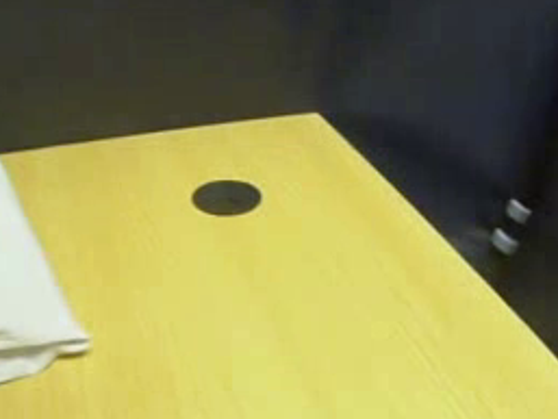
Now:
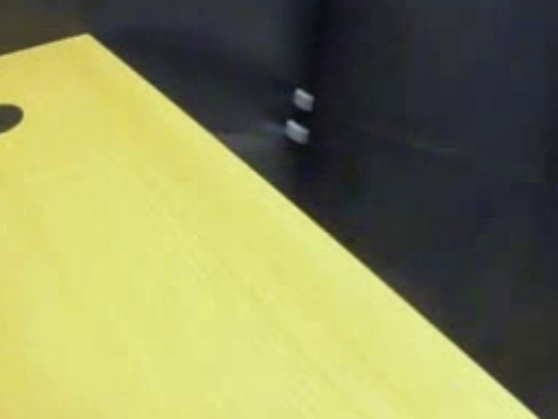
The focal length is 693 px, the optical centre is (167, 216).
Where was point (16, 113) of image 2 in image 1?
[252, 194]
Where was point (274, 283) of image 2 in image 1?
out of view
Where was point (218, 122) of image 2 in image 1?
[443, 225]
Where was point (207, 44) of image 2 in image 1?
[438, 138]
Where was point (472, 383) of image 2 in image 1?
out of view
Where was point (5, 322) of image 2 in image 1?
out of view
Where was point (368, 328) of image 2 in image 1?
out of view
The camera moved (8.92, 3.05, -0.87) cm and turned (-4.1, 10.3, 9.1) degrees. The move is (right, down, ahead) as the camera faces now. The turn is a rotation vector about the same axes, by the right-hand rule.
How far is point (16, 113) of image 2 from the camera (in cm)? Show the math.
Same point in image 1: (252, 194)
Lens distortion: too large to triangulate
Depth ~ 55.1 cm
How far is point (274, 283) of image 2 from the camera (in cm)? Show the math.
Same point in image 1: out of view, so can't triangulate
Depth ~ 36.2 cm
